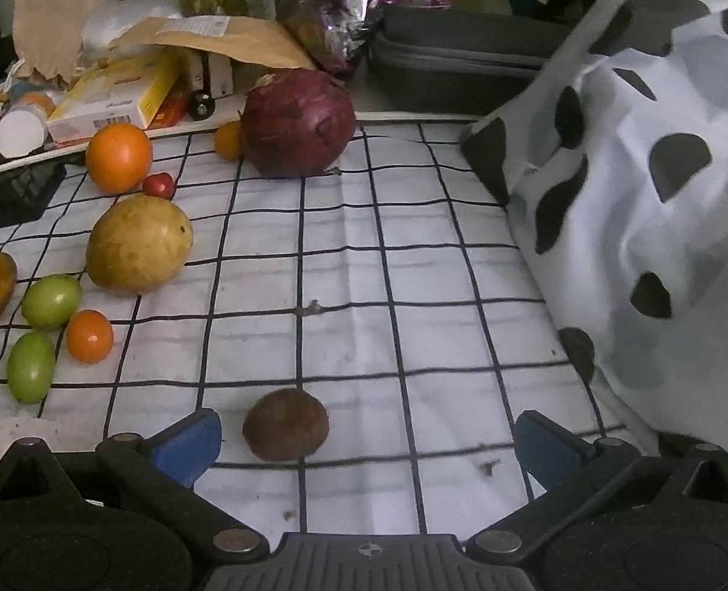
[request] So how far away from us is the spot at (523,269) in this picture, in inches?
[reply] 9.6
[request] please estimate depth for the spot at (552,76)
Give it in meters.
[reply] 0.259
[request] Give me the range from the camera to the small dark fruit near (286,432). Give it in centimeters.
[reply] 16.7
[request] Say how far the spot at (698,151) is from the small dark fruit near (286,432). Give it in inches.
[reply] 10.5
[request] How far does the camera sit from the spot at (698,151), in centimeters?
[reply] 19.7
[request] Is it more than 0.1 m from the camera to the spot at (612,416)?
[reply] Yes
